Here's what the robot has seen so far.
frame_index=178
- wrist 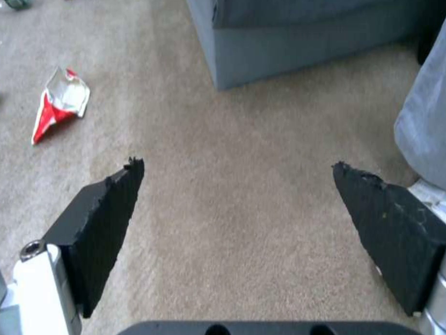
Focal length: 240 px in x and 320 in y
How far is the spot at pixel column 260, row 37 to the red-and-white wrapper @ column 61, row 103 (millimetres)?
437

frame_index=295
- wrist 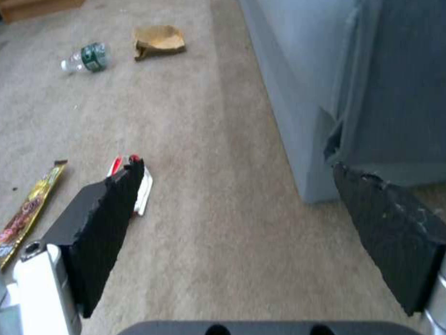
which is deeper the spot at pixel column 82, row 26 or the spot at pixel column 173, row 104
spot at pixel column 82, row 26

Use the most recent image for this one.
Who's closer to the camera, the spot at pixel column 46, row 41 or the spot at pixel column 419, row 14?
spot at pixel column 419, row 14

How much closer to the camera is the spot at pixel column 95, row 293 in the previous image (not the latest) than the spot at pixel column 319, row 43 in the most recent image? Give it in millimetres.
153

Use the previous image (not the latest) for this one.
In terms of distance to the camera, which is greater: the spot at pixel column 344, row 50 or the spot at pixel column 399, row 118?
spot at pixel column 344, row 50

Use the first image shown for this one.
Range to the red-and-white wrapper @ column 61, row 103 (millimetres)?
505

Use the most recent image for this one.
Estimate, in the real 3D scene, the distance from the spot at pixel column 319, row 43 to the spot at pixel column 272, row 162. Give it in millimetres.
280

